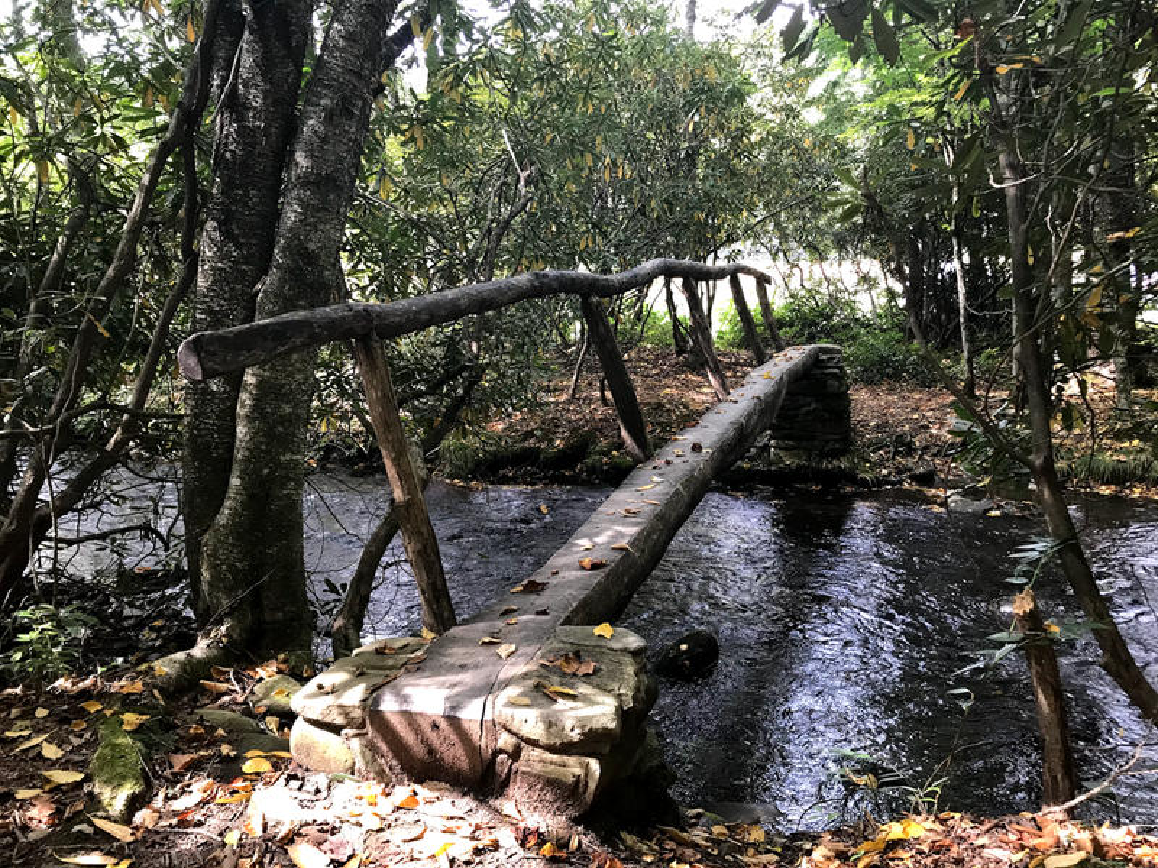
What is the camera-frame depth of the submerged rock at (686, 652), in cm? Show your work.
Edges: (655, 673), (717, 640)
Real span parallel to the image plane ≈ 40.5 cm
Span in the image = √((717 − 655)² + (673 − 640)²) = 70 px
Focal length ≈ 710 px
Distance from the camera = focal length × real span / span in the image = 710 × 40.5 / 70 = 410.8 cm
